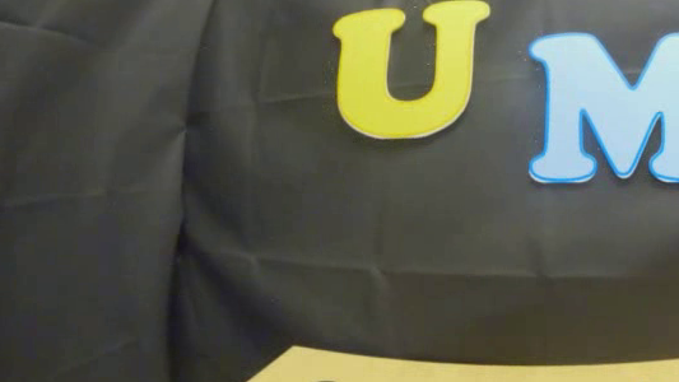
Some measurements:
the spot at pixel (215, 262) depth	89 cm
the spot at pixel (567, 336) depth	57 cm
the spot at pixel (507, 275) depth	61 cm
